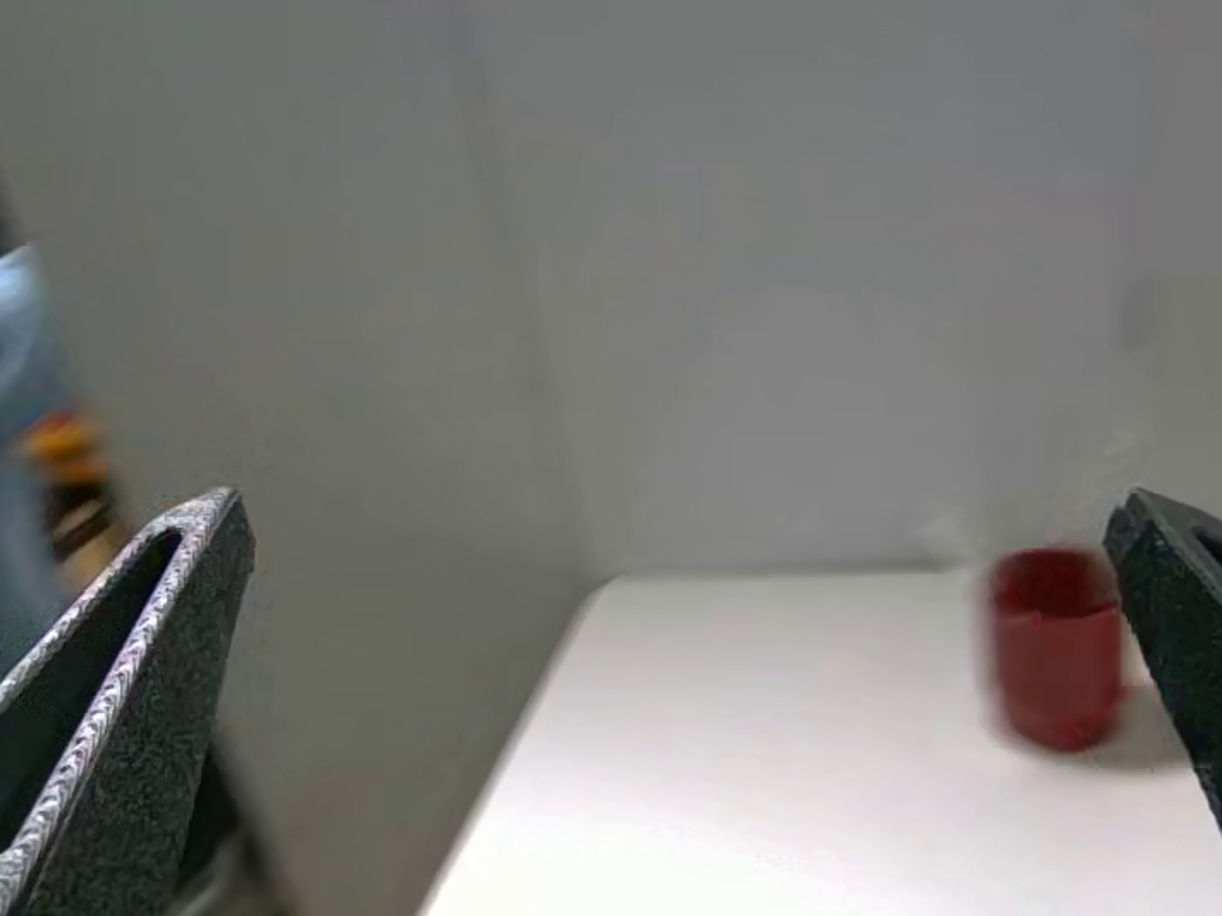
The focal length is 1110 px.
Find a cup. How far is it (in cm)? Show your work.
Location: (1054, 645)
Endpoints: (1051, 549), (1061, 753)
Size in pixels = sqrt((1061 - 1051)^2 + (753 - 549)^2) = 204 px
Physical size: about 11.2 cm
Depth = focal length * physical size / size in pixels = 1110 * 11.2 / 204 = 60.9 cm
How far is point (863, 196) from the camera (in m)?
0.694
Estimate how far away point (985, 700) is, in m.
0.650
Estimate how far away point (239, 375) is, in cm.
89.5
